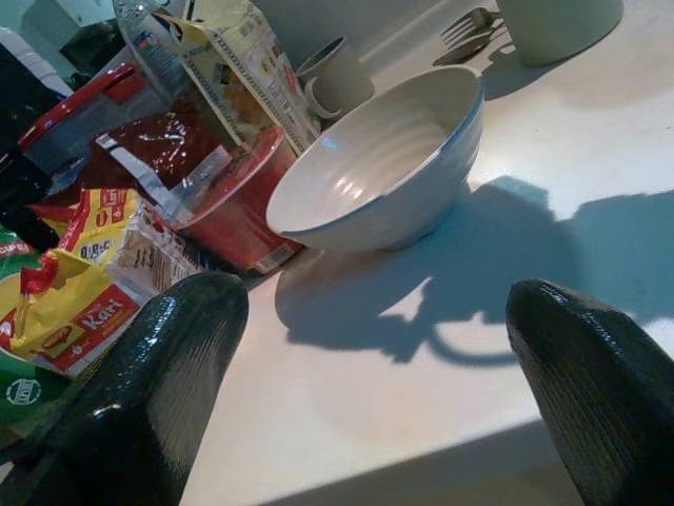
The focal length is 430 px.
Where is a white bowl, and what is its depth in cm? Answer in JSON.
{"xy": [377, 181], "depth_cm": 34.4}
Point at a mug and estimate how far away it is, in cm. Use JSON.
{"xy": [326, 73], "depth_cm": 55.4}
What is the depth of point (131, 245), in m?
0.301
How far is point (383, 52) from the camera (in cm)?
62.4
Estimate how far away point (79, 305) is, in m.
0.265
